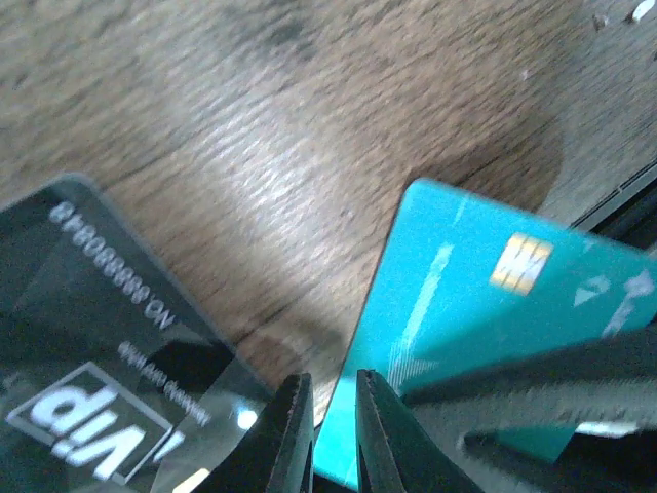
The spot at [202, 260] is how far from the camera in centimetres?
Answer:
7.1
Depth check: is the spot at [423, 384] in front of the spot at [30, 411] from the camera's point of view? Reply YES or NO.
Answer:
NO.
The spot at [94, 420]: more than 10cm from the lens or not? Reply YES or NO.
Answer:
NO.
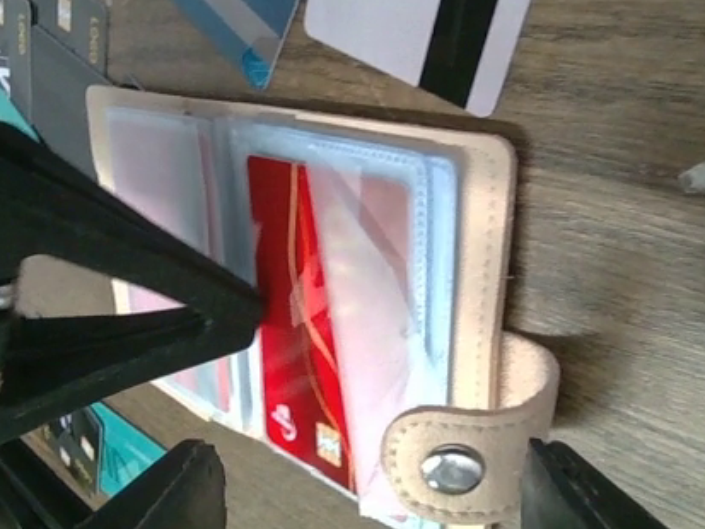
The spot at [632, 340] is how far from the camera in centimetres?
Answer:
12.1
Depth check: is the spot at [52, 348] in front of the spot at [4, 89] from the camera's point of view? Reply YES or NO.
Answer:
YES.
The spot at [439, 502]: more than 30cm from the lens or not? Reply YES or NO.
Answer:
NO.
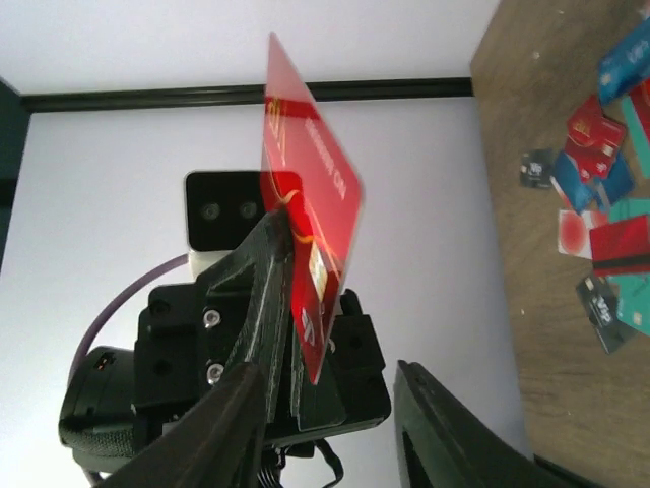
The spot at [59, 162] is how far from the camera in centimetres?
Answer:
81.1
Depth check: is the spot at [626, 266] in front of the spot at [287, 217] from the camera's point of view? Reply YES or NO.
Answer:
NO.
The spot at [18, 387]: more than 40cm from the lens or not? Reply YES or NO.
Answer:
YES.
